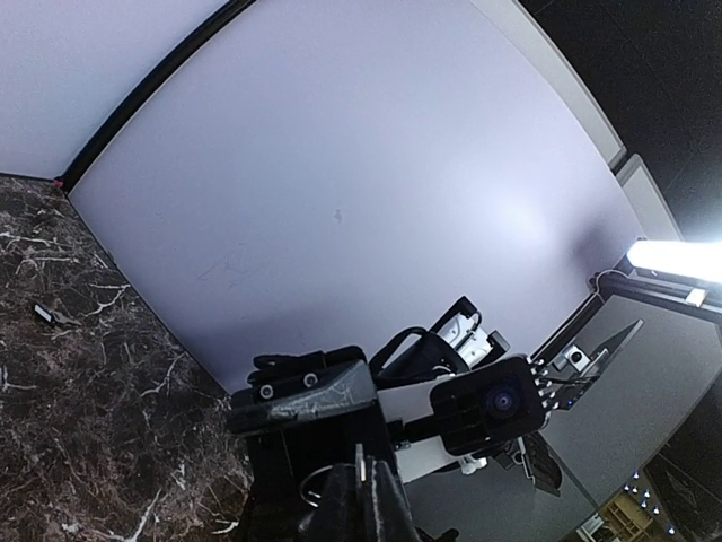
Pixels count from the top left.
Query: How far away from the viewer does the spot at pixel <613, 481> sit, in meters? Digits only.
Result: 1.045
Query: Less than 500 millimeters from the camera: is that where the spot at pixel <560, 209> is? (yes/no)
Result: No
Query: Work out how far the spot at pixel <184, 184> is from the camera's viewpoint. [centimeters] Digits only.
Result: 74.0
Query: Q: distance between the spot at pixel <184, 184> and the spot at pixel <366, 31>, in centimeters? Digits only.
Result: 49.7
